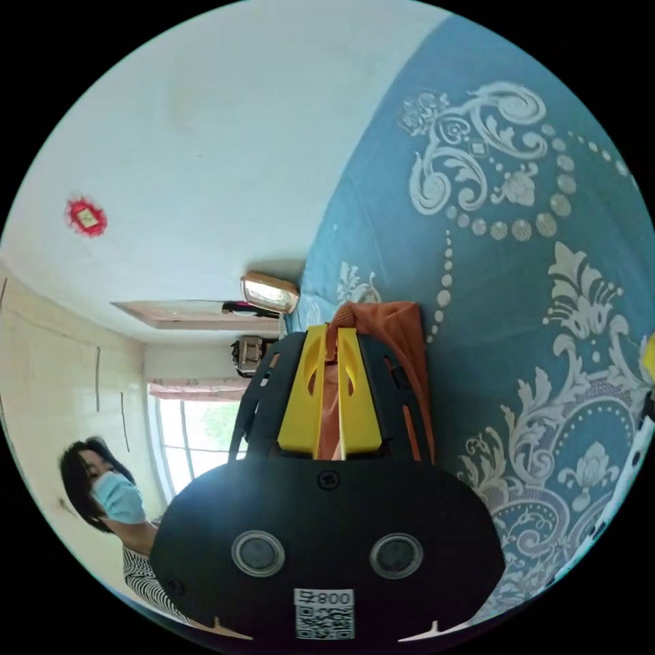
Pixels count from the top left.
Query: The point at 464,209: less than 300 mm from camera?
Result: yes
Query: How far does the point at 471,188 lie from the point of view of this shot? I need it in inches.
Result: 4.3 in
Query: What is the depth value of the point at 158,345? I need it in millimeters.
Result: 2251 mm
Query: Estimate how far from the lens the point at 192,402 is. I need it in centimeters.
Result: 245.9 cm
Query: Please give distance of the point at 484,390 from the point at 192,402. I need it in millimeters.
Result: 3456 mm
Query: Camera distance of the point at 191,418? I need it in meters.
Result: 2.409 m
